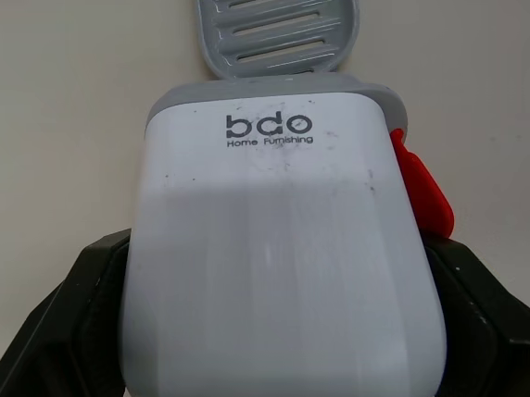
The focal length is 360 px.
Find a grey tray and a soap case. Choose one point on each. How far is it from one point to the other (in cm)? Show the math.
Grey tray: pixel (279, 31), depth ~ 12.8 cm
Soap case: pixel (281, 272), depth ~ 6.4 cm
Difference across the image ~ 7.6 cm
Depth difference = 12.8 - 6.4 = 6.4 cm
Distance = sqrt(difference across the image**2 + depth difference**2) = sqrt(7.6**2 + 6.4**2) = 9.9 cm
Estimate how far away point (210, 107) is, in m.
0.084
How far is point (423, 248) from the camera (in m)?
0.071
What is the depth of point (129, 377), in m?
0.065
